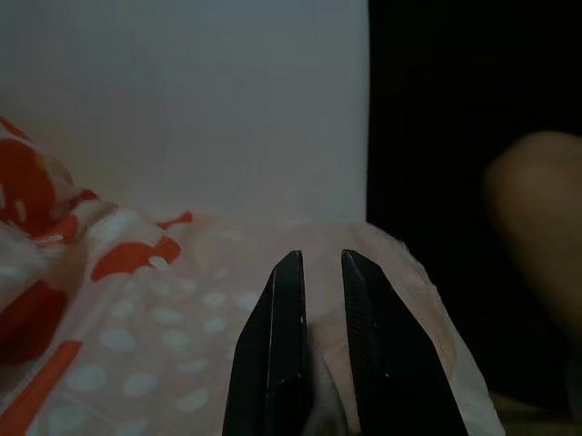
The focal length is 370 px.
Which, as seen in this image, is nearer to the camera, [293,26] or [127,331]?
[127,331]

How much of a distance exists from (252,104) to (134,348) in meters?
0.23

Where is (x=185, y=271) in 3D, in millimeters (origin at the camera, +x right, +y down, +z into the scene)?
(-63, 34, 218)

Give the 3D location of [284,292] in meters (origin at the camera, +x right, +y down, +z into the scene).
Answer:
(-0.002, 0.018, 0.086)

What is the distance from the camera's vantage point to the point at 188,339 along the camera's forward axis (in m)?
0.17

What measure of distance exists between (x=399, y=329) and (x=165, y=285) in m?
0.16

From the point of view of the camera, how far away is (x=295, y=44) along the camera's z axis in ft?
1.00

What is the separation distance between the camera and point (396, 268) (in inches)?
7.85

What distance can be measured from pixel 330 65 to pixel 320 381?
274 mm

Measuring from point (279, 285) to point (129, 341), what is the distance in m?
0.10

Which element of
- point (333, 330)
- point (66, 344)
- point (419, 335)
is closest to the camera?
point (419, 335)

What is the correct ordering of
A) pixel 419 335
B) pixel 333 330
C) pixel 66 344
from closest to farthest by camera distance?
pixel 419 335 → pixel 333 330 → pixel 66 344

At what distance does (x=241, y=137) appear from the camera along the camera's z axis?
0.33m

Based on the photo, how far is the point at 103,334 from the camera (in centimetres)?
16.1

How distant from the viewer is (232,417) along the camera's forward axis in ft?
0.21

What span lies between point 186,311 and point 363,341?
0.13 m

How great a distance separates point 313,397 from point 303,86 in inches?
10.83

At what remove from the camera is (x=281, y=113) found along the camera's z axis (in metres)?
0.33

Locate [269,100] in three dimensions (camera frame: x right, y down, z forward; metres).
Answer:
(-0.019, -0.099, 0.322)

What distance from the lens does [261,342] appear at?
75mm

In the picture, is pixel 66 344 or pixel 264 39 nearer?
pixel 66 344

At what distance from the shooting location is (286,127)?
1.078 ft

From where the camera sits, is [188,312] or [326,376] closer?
[326,376]
